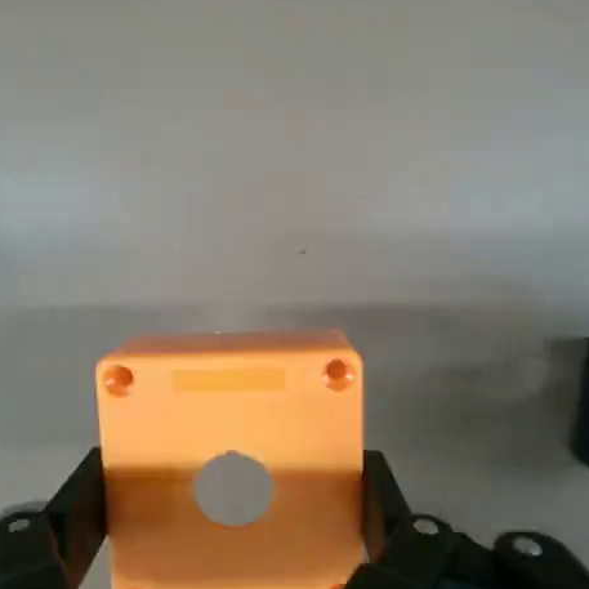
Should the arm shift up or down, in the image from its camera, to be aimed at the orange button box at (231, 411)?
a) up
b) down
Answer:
a
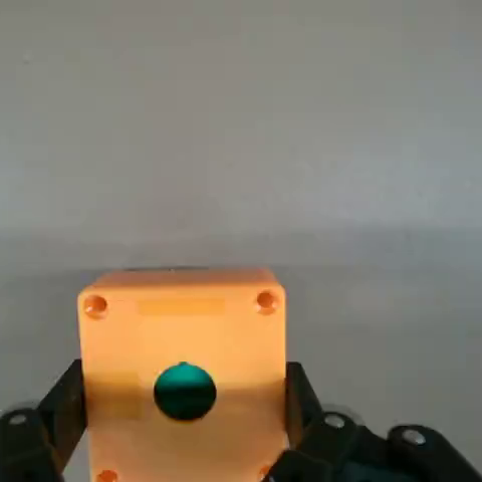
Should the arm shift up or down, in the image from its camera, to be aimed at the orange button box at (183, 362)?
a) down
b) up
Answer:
b
